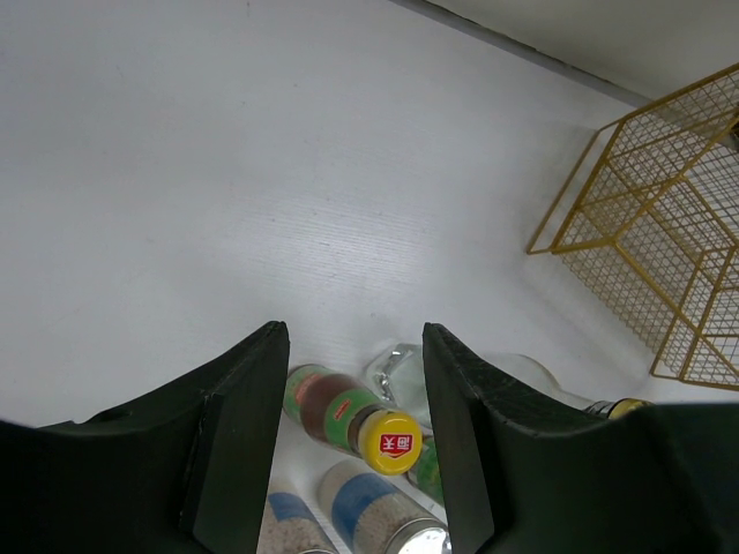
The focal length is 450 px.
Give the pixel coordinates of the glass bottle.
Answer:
[530, 372]

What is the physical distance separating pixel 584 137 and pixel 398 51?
0.871 feet

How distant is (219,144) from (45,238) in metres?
0.15

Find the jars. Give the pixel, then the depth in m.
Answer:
[367,508], 0.325 m

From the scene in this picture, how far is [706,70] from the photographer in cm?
57.6

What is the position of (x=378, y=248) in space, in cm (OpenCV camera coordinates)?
(0.5, -3.4, 44.4)

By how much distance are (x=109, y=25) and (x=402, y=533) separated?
444mm

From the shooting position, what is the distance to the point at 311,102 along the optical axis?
428 millimetres

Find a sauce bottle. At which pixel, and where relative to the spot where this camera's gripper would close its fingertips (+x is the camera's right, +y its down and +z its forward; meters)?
(359, 421), offset (-0.001, 0.060, 0.098)

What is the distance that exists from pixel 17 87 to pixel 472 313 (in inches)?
17.30

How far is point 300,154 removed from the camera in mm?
420

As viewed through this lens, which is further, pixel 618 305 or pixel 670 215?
pixel 670 215

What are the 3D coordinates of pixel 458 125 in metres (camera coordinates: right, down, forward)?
(0.094, -0.173, 0.493)

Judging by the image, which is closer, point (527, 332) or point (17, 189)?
point (17, 189)

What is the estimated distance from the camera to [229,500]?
88 millimetres

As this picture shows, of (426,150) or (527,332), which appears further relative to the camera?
(527,332)

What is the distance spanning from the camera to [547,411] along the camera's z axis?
75mm

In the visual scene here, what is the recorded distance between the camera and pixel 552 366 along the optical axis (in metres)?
0.52

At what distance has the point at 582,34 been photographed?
52.8cm

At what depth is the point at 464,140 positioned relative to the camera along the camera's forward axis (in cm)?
49.4
